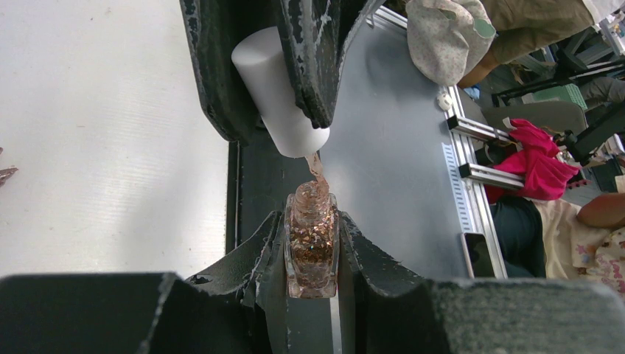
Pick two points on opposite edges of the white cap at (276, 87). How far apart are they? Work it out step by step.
Physical size ≈ 3.3 cm
Opposite edges: (250, 36), (310, 153)
Apparent size = sqrt((310 - 250)^2 + (153 - 36)^2) = 131 px
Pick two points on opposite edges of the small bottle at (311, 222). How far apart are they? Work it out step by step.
Physical size ≈ 4.9 cm
Opposite edges: (311, 181), (311, 298)
Apparent size = 298 - 181 = 117 px
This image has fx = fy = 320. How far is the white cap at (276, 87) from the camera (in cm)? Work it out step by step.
Distance from the camera = focal length * physical size / apparent size = 320 * 3.3 / 131 = 8.1 cm
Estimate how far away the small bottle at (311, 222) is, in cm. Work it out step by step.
Distance from the camera = focal length * physical size / apparent size = 320 * 4.9 / 117 = 13.4 cm
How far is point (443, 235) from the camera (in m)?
0.617
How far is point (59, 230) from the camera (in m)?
0.314
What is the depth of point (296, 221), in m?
0.129
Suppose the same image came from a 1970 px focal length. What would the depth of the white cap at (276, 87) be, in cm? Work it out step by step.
Distance from the camera = focal length * physical size / apparent size = 1970 * 3.3 / 131 = 49.6 cm
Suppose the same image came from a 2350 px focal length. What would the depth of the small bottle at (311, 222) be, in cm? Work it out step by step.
Distance from the camera = focal length * physical size / apparent size = 2350 * 4.9 / 117 = 98.4 cm
